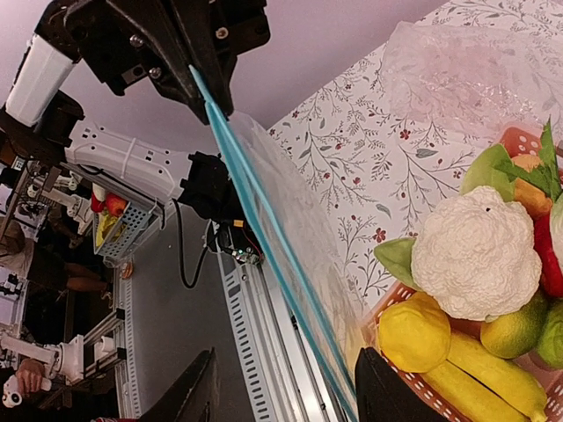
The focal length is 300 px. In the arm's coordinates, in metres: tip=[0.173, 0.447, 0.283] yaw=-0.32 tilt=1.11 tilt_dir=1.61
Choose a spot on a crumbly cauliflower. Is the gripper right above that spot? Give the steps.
Crumbly cauliflower: at (476, 259)
Spot straight below the gripper: (410, 360)
Offset right in the image ≈ 0.073 m
Offset up in the image ≈ 0.058 m
Image right, in the arm's axes = (cos(yaw), sin(yaw)) = (cos(-0.32), sin(-0.32)) = (0.949, -0.315)
Image up, in the arm's axes = (-sin(yaw), cos(yaw)) = (0.315, 0.949)
Move = offset right × image right + offset up × image up = 0.073 × (0.949, -0.315) + 0.058 × (0.315, 0.949) = (0.088, 0.032) m
Goal = tip + move = (0.173, 0.447) + (0.088, 0.032) = (0.261, 0.479) m
Length of the move = √(0.088² + 0.032²) = 0.094 m
Lined up (within 0.02 m)? 0.094 ≥ 0.02, so no
